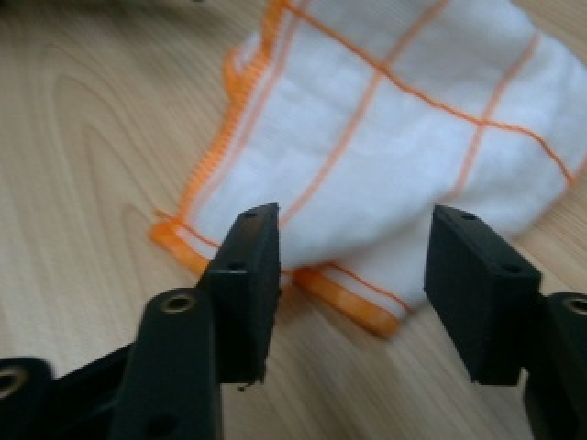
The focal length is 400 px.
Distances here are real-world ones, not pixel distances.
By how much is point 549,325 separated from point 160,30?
0.739 feet

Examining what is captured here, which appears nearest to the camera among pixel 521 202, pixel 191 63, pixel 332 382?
pixel 332 382

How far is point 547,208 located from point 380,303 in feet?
0.25

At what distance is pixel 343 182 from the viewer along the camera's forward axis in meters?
0.13

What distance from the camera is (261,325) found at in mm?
77

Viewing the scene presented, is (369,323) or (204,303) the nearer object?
(204,303)

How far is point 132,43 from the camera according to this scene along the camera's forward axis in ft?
0.69

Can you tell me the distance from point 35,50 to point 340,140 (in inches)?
6.60

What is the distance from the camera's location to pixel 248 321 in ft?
0.24

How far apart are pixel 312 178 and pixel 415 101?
0.05 metres

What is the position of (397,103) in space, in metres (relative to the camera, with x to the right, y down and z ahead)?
(0.037, -0.042, 0.142)

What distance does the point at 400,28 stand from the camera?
0.14 metres

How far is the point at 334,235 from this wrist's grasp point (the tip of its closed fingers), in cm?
1.3

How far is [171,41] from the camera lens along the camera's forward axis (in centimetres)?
21.2

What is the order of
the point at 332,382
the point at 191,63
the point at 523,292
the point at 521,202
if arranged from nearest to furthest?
the point at 523,292, the point at 332,382, the point at 521,202, the point at 191,63

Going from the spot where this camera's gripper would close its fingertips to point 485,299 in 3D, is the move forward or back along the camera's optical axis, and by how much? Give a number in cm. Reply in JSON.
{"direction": "back", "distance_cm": 4.1}

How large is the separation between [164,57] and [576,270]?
0.679 feet

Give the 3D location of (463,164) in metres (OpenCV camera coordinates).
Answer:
(0.059, -0.019, 0.134)

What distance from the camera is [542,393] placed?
0.06m

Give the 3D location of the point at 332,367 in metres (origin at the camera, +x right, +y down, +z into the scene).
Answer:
(0.012, 0.045, 0.122)

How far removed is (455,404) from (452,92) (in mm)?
105

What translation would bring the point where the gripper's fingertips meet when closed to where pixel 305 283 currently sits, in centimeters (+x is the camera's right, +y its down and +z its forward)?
(-1.1, 1.5, 2.1)

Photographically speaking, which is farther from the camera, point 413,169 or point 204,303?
point 413,169

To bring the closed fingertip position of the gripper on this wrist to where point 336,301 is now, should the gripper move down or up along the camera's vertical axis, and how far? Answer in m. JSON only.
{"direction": "down", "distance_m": 0.020}

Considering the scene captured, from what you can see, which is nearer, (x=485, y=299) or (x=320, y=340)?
(x=485, y=299)

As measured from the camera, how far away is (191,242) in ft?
0.46

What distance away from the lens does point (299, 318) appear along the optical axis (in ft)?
0.43
